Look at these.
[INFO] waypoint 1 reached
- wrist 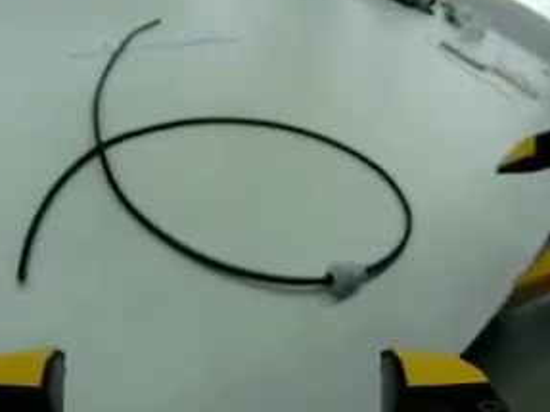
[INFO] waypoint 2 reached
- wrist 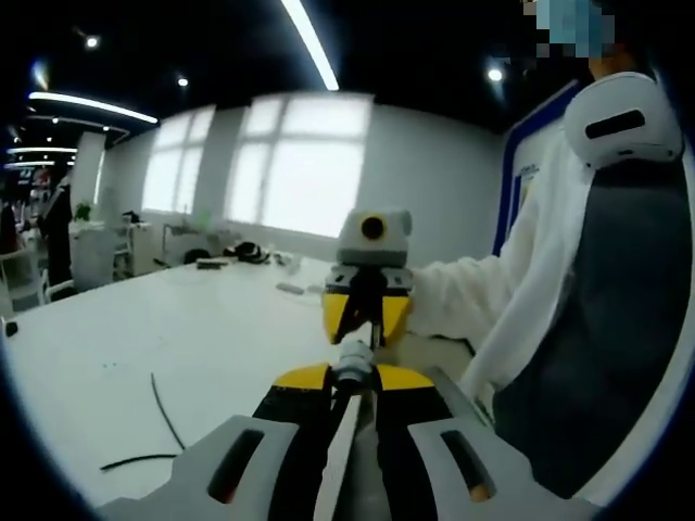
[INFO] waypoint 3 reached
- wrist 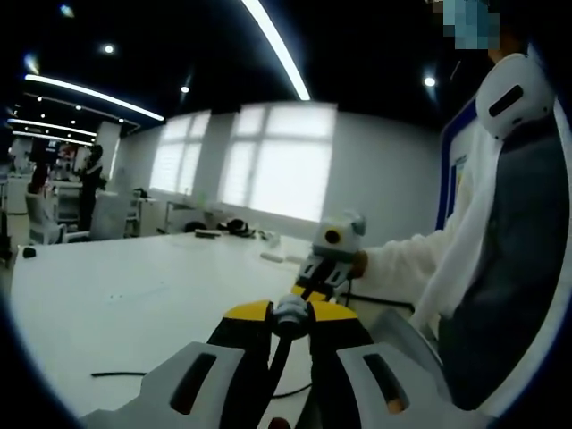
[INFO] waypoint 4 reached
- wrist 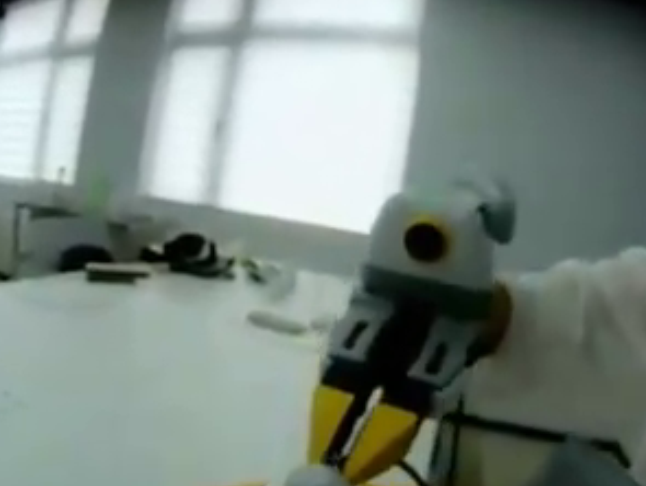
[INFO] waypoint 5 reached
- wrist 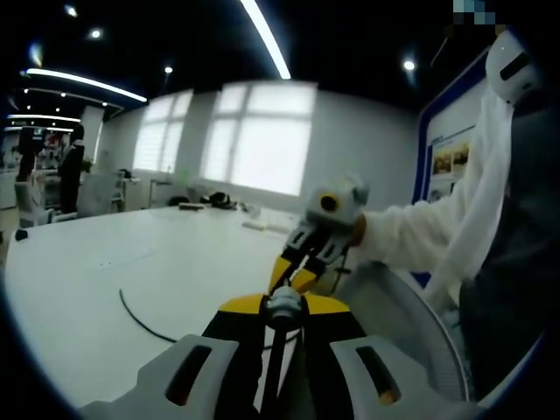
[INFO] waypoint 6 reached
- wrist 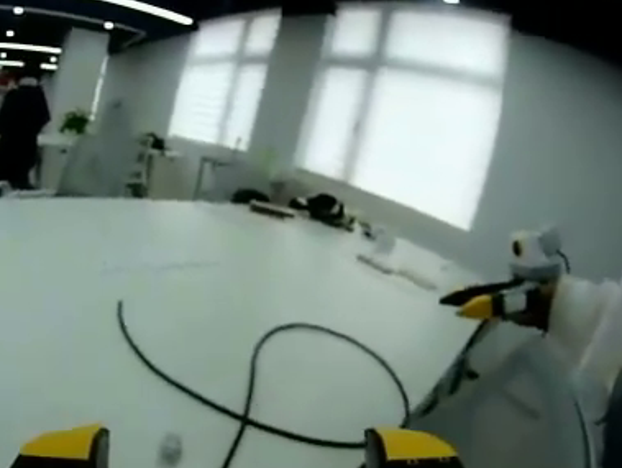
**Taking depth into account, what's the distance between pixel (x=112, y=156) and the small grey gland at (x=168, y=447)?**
149.1 cm

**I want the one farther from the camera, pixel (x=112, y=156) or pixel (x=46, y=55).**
pixel (x=46, y=55)

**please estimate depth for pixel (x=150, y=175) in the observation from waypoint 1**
35.5 cm

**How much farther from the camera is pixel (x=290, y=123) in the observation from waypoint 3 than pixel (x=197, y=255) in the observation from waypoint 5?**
196.6 cm

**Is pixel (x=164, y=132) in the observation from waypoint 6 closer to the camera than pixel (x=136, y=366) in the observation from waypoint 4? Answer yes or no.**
no

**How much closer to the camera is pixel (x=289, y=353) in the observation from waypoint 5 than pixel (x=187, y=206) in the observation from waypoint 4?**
254.6 cm

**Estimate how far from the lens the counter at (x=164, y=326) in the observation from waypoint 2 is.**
55.3 cm

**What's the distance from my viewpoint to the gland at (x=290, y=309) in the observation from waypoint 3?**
9.4 cm

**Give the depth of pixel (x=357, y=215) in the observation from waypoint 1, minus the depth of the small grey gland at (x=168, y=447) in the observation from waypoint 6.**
10.1 cm

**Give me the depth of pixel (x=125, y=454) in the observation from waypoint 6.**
25.2 cm

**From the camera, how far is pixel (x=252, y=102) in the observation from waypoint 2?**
236.2 cm

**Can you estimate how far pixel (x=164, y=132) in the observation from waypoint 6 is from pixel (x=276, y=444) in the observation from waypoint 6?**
480.9 cm

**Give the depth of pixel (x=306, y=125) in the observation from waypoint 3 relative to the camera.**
255.9 cm

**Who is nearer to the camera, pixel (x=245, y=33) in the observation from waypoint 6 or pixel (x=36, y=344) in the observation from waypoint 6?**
pixel (x=36, y=344) in the observation from waypoint 6

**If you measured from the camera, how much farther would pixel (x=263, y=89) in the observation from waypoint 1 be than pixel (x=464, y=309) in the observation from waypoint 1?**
21.4 cm

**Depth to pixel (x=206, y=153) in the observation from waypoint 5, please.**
279.0 cm

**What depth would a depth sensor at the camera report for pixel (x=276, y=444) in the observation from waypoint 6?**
34.4 cm

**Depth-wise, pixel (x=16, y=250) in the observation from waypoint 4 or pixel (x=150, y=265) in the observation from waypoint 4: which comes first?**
pixel (x=150, y=265) in the observation from waypoint 4

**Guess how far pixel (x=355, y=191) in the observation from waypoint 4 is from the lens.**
256.0 cm

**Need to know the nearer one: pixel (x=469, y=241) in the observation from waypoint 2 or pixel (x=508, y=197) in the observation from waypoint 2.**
pixel (x=508, y=197) in the observation from waypoint 2

